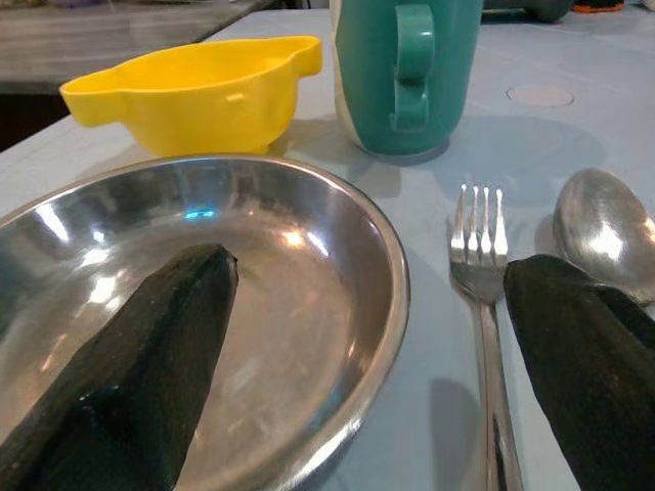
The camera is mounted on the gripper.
lens-to-point (564, 410) distance: 74 millimetres
point (512, 153) z-depth: 253 millimetres
depth reading for point (200, 187): 198 millimetres
